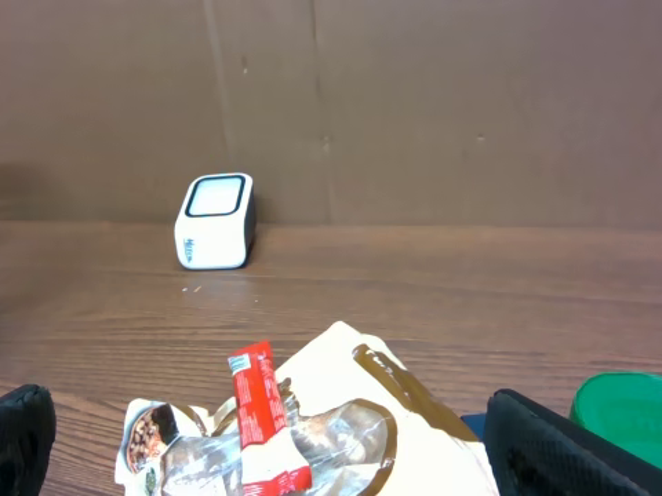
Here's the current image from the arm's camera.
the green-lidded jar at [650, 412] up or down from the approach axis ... Down.
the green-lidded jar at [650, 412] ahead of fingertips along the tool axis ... 3.2 in.
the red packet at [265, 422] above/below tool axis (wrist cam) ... Down: 4.7 in.
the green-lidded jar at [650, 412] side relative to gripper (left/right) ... Right.
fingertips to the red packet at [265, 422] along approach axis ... 4.4 in.
